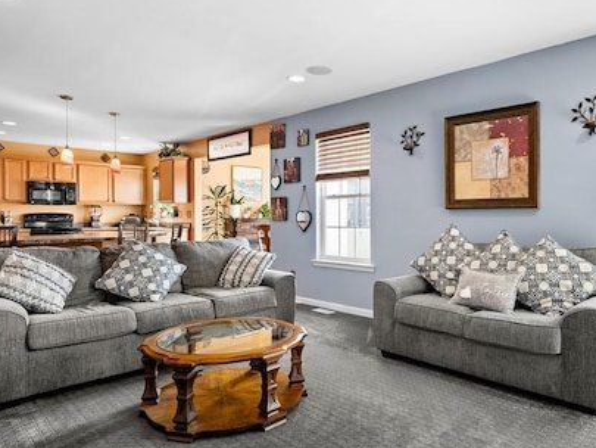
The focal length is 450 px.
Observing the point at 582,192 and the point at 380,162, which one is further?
the point at 380,162

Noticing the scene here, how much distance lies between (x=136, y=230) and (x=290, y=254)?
1987 millimetres

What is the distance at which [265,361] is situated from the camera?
2.48m

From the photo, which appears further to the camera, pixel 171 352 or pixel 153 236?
pixel 153 236

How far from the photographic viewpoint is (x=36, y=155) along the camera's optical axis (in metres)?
9.35

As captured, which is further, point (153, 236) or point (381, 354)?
point (153, 236)

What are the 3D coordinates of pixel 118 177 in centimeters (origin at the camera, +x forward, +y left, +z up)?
(993, 372, 99)

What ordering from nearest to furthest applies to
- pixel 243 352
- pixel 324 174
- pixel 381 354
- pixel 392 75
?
1. pixel 243 352
2. pixel 381 354
3. pixel 392 75
4. pixel 324 174

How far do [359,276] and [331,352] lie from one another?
1.51 m

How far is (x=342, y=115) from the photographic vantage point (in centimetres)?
533

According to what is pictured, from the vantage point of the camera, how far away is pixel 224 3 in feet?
9.59

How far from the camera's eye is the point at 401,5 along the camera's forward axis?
283 cm

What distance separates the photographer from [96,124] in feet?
23.1

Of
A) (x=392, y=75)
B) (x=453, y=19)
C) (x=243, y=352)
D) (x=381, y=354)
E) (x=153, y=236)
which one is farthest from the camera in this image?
(x=153, y=236)

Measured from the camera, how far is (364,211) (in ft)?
17.1

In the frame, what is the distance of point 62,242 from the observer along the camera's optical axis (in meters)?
4.98

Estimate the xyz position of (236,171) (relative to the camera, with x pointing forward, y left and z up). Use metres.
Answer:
(9.30, 1.21, 1.07)

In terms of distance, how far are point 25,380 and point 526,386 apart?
3.07m

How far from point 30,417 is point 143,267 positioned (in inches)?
51.4

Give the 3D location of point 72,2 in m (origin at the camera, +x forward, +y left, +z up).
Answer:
(2.98, 1.40, 1.40)

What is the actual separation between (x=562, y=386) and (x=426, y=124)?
2.73m

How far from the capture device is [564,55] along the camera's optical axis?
338 centimetres

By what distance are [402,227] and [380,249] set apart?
386 millimetres
